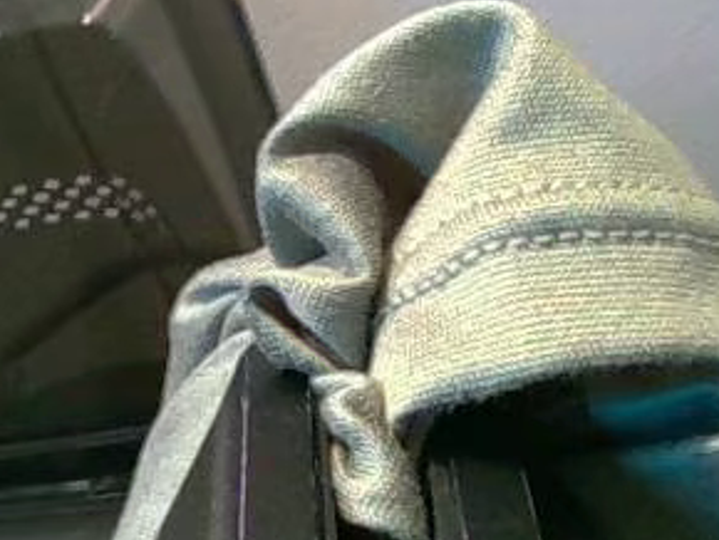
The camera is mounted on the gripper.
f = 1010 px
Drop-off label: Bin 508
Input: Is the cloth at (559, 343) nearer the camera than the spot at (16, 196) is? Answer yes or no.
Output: yes
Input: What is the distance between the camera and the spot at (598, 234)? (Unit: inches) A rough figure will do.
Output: around 3 in
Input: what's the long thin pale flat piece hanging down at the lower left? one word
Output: Strap
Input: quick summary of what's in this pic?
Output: A close-up of a pale, folded and bunched-up piece of cloth with stitched seams, draped over dark, hard-edged parts.
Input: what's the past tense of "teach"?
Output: The past tense of "teach" is "taught".
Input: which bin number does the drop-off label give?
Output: The label says Bin 508.
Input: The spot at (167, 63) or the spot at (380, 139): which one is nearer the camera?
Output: the spot at (380, 139)
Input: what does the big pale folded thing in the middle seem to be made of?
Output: It looks like a knit or woven fabric.
